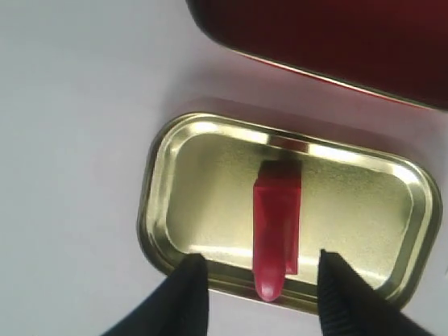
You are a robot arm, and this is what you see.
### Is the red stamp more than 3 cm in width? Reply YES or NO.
NO

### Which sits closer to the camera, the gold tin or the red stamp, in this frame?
The red stamp

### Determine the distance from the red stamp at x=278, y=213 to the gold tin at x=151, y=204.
Approx. 6.6 cm

